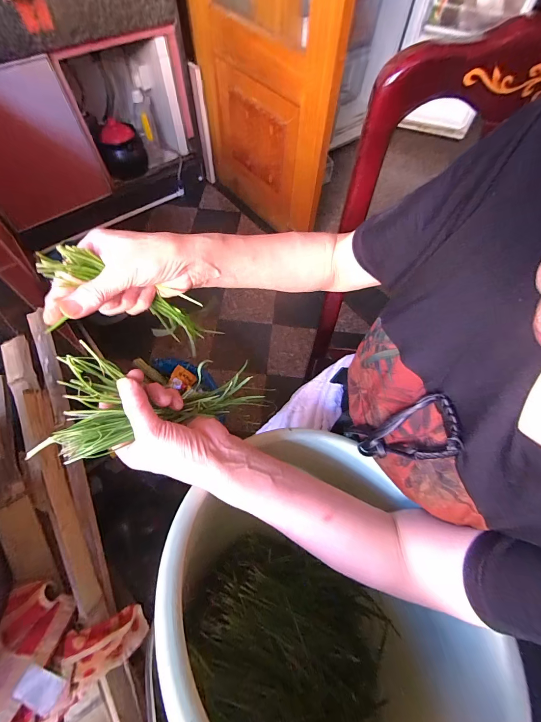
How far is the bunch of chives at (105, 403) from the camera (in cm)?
31.1
